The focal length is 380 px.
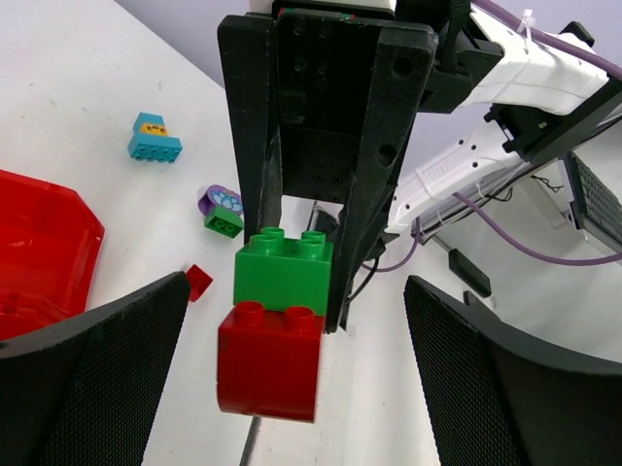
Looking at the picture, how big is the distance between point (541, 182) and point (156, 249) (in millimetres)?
786

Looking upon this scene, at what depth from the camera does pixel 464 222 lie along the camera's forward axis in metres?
1.024

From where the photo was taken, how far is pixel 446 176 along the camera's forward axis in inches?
19.23

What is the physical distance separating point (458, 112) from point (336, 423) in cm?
61.3

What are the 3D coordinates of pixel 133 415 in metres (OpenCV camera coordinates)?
(-0.050, 0.051, 0.106)

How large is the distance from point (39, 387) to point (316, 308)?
7.9 centimetres

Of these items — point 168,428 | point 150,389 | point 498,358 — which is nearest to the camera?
point 498,358

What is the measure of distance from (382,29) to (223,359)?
123 mm

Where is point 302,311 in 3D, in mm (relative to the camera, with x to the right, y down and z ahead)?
(-2, 24, 121)

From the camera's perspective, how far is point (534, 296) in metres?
1.190

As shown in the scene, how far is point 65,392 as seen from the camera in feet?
0.251

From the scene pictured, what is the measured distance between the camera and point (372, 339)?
0.653 metres

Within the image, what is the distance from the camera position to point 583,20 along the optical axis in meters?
0.621

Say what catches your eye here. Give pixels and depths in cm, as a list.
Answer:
- light blue lego (155, 140): 51.6 cm
- green lego (283, 267): 12.7 cm
- red lego (271, 361): 11.3 cm

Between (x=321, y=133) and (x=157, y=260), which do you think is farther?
(x=157, y=260)

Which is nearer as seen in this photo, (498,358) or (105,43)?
(498,358)

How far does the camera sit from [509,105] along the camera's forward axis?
42.6 cm

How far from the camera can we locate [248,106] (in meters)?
0.151
